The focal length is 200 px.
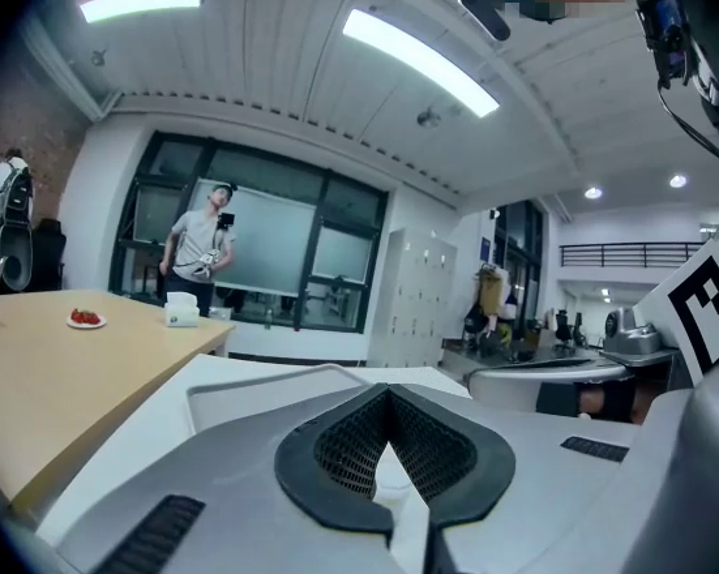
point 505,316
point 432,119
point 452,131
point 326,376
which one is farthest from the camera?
point 505,316

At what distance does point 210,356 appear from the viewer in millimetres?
479

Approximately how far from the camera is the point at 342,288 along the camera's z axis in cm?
268.2

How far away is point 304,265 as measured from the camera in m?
2.435

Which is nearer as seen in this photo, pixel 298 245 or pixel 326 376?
pixel 326 376

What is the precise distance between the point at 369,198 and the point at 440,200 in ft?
3.571

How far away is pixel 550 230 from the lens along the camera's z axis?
179.04 inches

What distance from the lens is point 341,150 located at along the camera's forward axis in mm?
2128

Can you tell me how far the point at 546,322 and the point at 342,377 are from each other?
6.829 meters

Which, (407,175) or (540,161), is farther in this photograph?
(407,175)

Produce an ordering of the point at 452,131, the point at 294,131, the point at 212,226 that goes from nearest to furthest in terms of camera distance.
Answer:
1. the point at 212,226
2. the point at 452,131
3. the point at 294,131

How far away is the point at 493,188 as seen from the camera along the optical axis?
2250 millimetres

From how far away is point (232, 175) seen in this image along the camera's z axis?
210.1 cm

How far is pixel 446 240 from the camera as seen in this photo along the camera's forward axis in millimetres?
2857

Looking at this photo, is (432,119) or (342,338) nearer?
(432,119)

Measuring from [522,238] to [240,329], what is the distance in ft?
20.914

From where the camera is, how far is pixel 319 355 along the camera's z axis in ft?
7.718

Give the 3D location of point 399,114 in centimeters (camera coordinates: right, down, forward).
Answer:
(36.2, -175.5, 158.4)

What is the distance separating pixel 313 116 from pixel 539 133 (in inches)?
93.79

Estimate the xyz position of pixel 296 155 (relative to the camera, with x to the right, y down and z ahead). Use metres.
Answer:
(-0.831, -1.667, 2.227)

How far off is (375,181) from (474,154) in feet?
4.431

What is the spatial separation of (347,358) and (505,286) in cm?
282.2

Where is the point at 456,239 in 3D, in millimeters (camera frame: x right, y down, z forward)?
(1560, -787, 2923)
